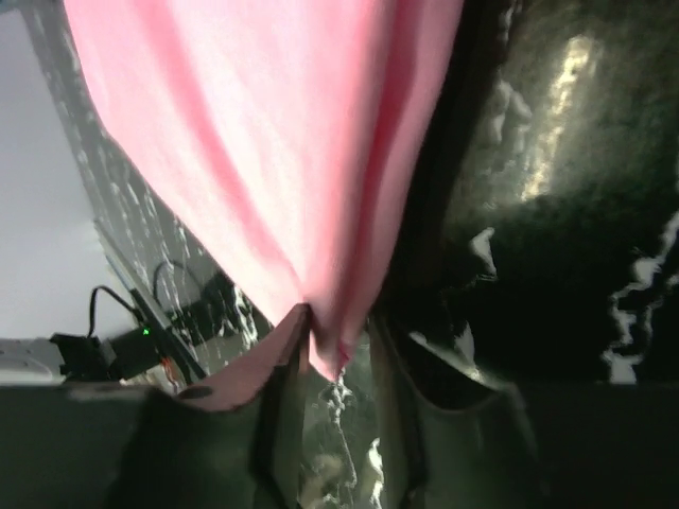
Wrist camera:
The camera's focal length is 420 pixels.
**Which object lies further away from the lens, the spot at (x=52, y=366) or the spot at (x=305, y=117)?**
spot at (x=52, y=366)

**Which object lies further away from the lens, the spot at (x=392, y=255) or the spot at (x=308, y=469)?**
spot at (x=308, y=469)

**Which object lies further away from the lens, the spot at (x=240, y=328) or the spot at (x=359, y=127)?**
spot at (x=240, y=328)

